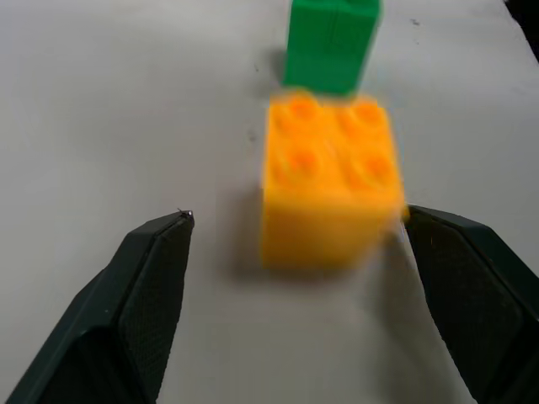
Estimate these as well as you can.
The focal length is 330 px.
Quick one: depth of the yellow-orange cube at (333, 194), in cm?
Maybe 7.9 cm.

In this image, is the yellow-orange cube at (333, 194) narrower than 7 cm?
Yes.

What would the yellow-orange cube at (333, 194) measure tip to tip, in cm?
Best guess, 5.0 cm.

